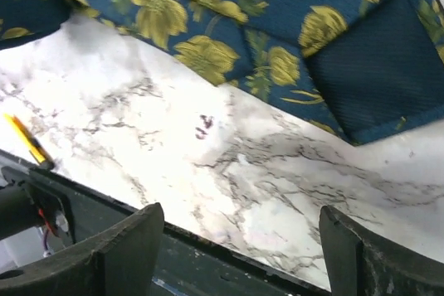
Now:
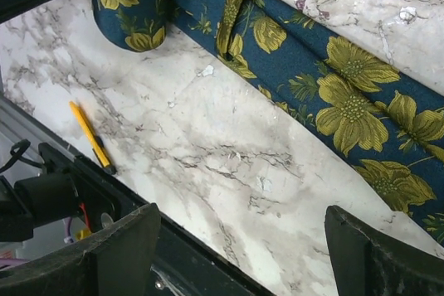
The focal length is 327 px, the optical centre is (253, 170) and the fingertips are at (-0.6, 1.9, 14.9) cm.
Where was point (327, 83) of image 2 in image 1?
out of view
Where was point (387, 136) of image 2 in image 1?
[185, 13]
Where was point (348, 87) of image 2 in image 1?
out of view
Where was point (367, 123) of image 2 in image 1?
[168, 8]
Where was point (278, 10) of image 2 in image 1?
out of view
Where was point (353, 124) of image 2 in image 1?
[160, 15]
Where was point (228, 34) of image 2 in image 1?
out of view
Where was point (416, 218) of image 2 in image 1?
[240, 85]
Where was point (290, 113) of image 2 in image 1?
[128, 33]
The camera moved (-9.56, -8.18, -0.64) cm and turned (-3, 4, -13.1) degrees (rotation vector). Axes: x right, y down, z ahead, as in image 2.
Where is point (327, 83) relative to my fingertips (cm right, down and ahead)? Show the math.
Same point in image 1: out of view, so can't triangulate
Estimated depth ≈ 18.2 cm
Right of the camera = (x - centre x) × depth / focal length = (327 - 253) × 18.2 / 327 = 4.1 cm
Down from the camera = (y - centre y) × depth / focal length = (83 - 170) × 18.2 / 327 = -4.8 cm
From the fingertips = (right, down, depth) - fingertips = (4.1, -4.8, 18.2) - (-0.6, 1.9, 14.9) = (4.7, -6.7, 3.3) cm
Is that point where the fingertips would close? no
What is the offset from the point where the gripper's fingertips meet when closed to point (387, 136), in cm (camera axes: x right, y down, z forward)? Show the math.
Same point in image 1: (185, 13)
Lens distortion: small
With the camera's turn undone = (185, 13) rotated by (3, -4, 13.1) degrees = (200, -25)
Disparity in x = 200 - 387 = -187 px
Pixels from centre = 200 - 253 = -53 px
Depth = (focal length × move right - pixels from centre × move ahead) / disparity = (327 × (-9.56) - (-53) × (-0.64)) / (-187) = (-3126.12 - 33.92) / (-187) = -3160.04 / (-187) = 16.9 cm
Right of the camera = (x - centre x) × depth / focal length = (387 - 253) × 16.9 / 327 = 6.9 cm
Down from the camera = (y - centre y) × depth / focal length = (136 - 170) × 16.9 / 327 = -1.8 cm
From the fingertips = (right, down, depth) - fingertips = (6.9, -1.8, 16.9) - (-0.6, 1.9, 14.9) = (7.5, -3.7, 2.0) cm
Is that point where the fingertips would close? no
